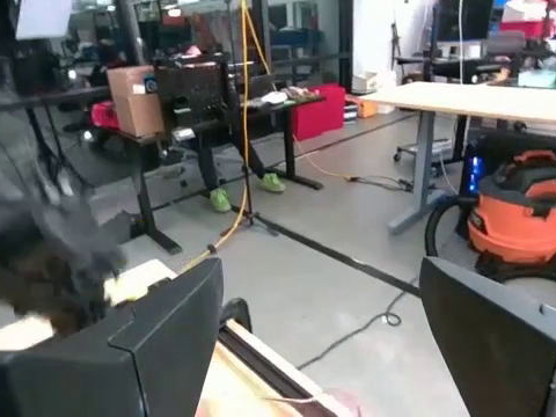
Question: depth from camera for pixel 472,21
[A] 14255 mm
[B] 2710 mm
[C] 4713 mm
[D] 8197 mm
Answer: [B] 2710 mm

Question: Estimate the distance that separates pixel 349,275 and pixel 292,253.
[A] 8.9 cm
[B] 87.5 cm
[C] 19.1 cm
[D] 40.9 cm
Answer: [D] 40.9 cm

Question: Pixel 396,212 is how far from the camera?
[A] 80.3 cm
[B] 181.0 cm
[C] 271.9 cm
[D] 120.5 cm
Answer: [C] 271.9 cm

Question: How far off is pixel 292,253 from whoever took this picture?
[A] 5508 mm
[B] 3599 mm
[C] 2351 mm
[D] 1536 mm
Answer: [C] 2351 mm

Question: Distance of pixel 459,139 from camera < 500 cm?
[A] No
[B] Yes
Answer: [B] Yes

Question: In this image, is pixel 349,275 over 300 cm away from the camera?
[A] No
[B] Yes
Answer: [A] No

